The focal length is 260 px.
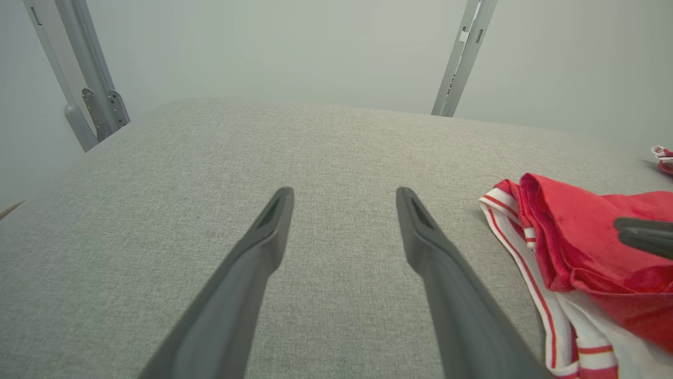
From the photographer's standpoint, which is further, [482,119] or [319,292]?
[482,119]

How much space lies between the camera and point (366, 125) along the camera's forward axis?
0.39 metres

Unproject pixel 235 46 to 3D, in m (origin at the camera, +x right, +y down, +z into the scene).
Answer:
(-0.271, -0.366, 0.684)

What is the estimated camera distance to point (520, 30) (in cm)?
66.6

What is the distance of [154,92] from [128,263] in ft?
2.50

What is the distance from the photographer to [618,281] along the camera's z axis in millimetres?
157

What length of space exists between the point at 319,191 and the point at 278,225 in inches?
6.93

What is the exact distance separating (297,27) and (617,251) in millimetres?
731

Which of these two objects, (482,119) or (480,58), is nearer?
(480,58)

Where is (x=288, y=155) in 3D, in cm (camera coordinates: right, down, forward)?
(-5.5, -3.2, 30.5)

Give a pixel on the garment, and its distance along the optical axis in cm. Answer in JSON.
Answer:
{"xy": [567, 232], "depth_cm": 19.1}

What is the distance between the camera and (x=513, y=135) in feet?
1.43

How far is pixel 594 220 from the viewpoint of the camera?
0.20 meters

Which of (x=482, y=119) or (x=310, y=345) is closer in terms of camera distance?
(x=310, y=345)

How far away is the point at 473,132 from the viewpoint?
42.0cm

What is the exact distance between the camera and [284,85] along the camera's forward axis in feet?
2.46

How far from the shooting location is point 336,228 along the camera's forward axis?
0.741 feet

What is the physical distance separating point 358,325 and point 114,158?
0.32 m
